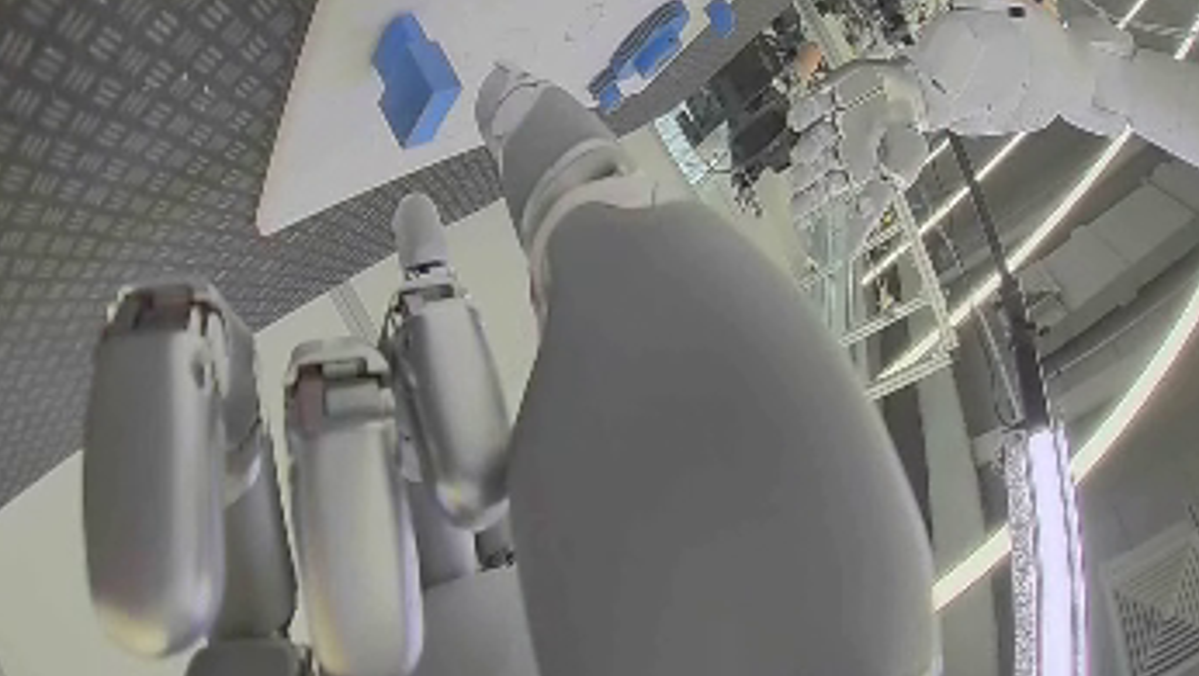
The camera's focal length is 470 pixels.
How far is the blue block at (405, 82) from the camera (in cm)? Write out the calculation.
Actual size ≈ 2.1 cm
Edge pixels: (381, 95), (450, 60)
Size in pixels = √((450 − 381)² + (95 − 60)²) = 77 px
Distance from the camera = focal length × actual size / size in pixels = 470 × 2.1 / 77 = 12.8 cm
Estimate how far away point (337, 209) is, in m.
0.209
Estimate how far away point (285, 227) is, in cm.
18.3
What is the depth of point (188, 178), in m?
0.113
